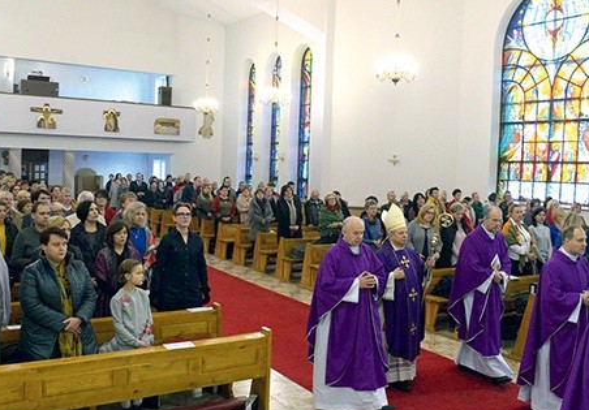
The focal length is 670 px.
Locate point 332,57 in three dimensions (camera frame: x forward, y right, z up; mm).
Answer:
(16357, 937, 3569)

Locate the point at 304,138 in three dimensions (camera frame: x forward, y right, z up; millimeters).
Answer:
(20466, 303, 2016)

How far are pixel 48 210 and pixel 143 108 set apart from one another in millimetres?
17179

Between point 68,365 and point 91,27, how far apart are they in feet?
67.1

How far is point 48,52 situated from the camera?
73.3ft

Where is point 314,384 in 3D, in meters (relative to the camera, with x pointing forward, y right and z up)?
(5.84, 0.18, -1.57)

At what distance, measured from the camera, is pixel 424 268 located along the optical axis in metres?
7.24

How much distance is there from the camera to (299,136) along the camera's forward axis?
20537mm

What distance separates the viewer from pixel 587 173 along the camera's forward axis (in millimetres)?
13341

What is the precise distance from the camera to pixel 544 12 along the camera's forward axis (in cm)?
1429

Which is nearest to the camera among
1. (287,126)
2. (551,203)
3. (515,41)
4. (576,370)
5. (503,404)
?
(576,370)

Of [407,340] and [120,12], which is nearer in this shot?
[407,340]

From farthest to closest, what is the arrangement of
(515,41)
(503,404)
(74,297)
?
(515,41), (503,404), (74,297)

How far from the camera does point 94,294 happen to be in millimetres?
5109

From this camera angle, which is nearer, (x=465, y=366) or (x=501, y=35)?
(x=465, y=366)

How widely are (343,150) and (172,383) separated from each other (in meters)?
11.9

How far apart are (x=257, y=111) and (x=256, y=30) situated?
258cm

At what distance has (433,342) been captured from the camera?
315 inches

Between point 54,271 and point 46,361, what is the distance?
0.69 meters

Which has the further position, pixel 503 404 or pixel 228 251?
pixel 228 251

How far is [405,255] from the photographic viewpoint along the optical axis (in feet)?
20.6

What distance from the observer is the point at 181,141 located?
23.9 meters

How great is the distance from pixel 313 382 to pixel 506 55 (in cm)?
1151
